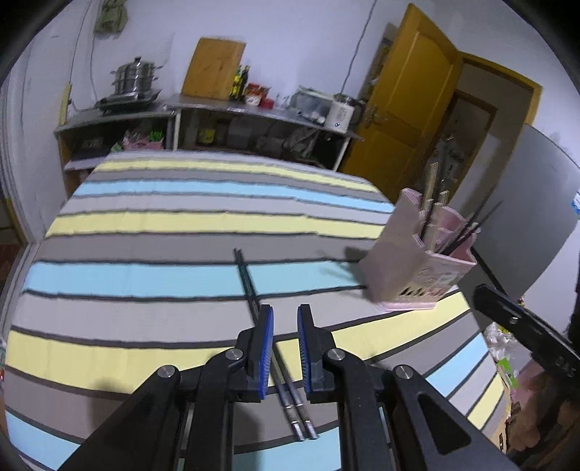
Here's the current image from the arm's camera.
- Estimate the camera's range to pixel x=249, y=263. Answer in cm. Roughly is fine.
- 28 centimetres.
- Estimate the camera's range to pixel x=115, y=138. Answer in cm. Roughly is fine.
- 83 centimetres.
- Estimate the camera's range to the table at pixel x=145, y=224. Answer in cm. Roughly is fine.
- 27 centimetres.
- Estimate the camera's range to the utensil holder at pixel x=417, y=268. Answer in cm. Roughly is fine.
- 24 centimetres.
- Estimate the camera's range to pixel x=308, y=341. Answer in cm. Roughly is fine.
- 9 centimetres.
